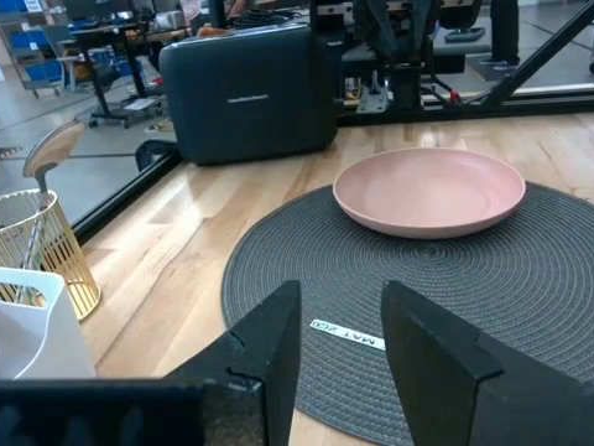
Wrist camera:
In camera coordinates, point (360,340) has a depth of 0.282 m.
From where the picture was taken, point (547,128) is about 0.591 m away.
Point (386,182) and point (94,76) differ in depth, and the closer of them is point (386,182).
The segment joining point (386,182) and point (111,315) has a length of 0.324 m.
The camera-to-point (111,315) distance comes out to 0.348 m.
